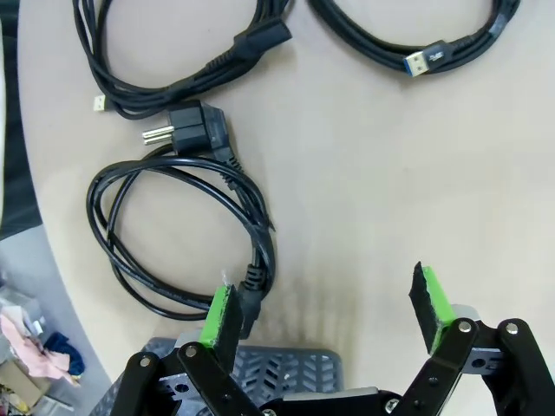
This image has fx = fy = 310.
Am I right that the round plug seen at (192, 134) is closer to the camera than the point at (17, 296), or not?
yep
